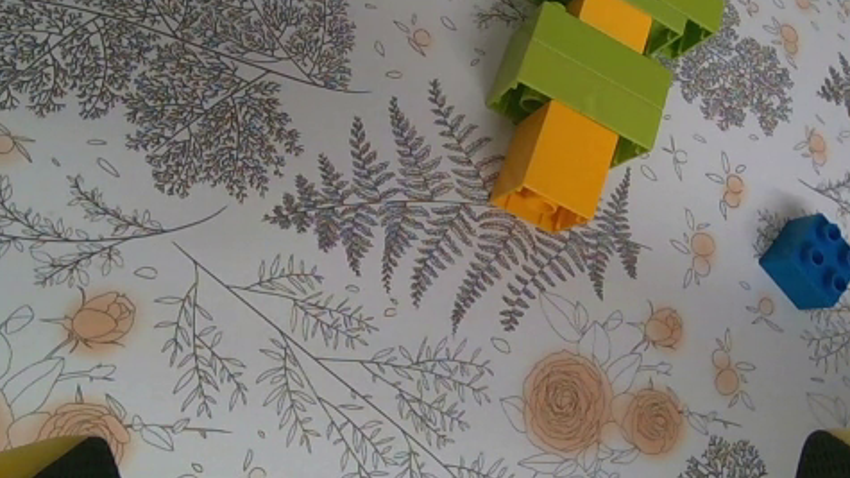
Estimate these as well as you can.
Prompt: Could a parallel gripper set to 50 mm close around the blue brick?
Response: yes

